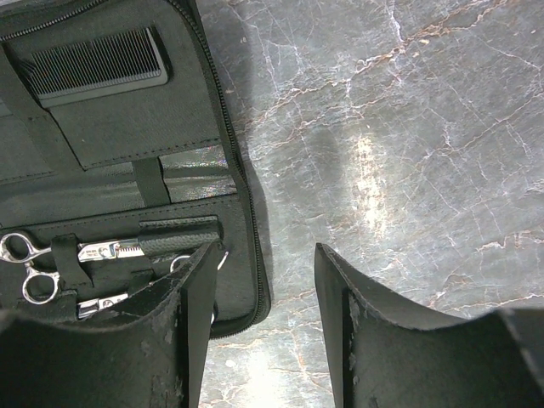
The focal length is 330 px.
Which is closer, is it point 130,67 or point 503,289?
point 130,67

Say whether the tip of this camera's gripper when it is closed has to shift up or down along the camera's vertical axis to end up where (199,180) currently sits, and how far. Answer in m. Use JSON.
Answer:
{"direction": "up", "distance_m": 0.036}

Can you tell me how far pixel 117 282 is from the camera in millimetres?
234

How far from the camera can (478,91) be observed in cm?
17.8

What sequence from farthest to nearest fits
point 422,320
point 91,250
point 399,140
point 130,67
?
point 91,250, point 399,140, point 130,67, point 422,320

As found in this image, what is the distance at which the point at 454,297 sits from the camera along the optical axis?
212 millimetres

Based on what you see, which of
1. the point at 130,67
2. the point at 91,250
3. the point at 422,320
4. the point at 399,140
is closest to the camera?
the point at 422,320

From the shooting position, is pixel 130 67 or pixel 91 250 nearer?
pixel 130 67

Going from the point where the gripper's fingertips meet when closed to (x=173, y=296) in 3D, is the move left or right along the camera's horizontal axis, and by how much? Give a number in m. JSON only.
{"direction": "left", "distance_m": 0.024}

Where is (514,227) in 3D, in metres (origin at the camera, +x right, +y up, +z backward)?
(0.145, -0.013, -0.195)

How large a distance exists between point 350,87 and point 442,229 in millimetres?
102

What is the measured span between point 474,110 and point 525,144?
34mm

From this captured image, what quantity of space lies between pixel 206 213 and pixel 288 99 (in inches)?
3.38

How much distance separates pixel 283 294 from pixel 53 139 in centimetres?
17.4

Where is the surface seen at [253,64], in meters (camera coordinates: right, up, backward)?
(-0.009, 0.080, -0.189)

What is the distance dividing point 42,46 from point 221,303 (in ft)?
0.586

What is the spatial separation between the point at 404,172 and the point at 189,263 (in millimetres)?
138

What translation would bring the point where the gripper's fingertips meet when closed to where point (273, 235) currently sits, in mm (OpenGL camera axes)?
(4, 1, -68)

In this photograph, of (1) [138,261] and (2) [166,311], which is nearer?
(2) [166,311]

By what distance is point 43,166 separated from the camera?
0.208 m

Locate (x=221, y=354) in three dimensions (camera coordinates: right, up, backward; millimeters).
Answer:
(-37, -113, -249)

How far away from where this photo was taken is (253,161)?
204 millimetres

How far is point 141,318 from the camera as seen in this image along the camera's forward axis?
0.235ft

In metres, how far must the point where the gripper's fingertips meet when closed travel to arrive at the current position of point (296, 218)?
0.066

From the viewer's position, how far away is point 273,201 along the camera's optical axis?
21.0 cm

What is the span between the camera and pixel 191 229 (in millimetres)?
213

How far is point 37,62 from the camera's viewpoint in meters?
0.171
